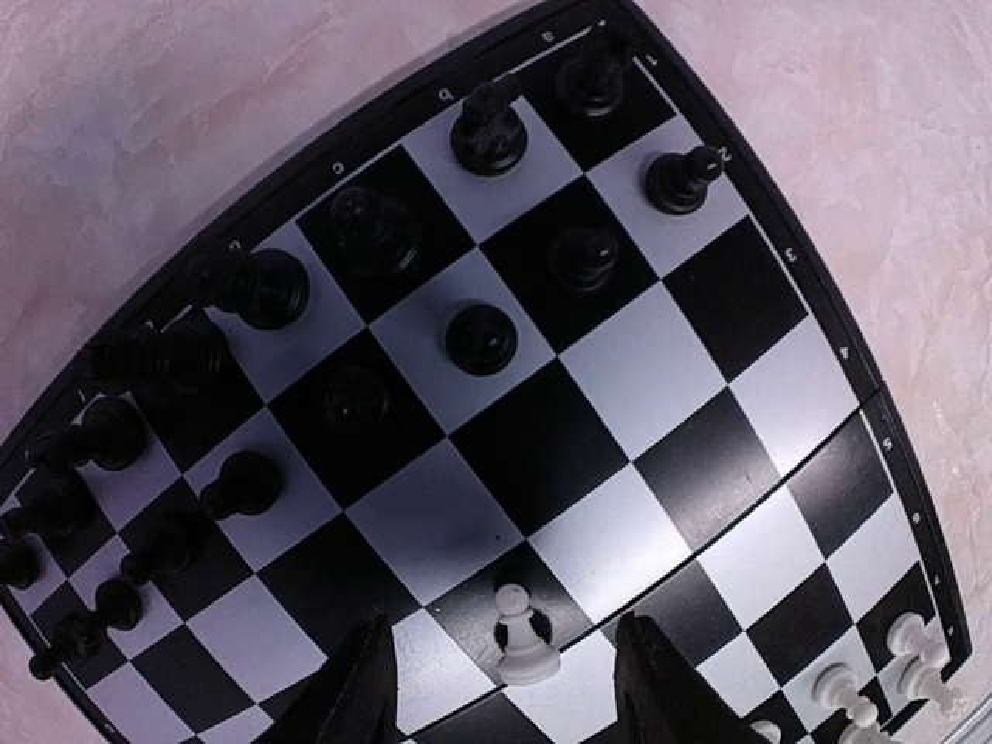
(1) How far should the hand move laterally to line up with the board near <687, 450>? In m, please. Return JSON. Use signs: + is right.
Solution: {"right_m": 0.046}
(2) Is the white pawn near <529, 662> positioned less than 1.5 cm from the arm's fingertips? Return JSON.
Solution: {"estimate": false}
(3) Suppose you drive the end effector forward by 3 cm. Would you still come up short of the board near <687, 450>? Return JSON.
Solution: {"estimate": true}
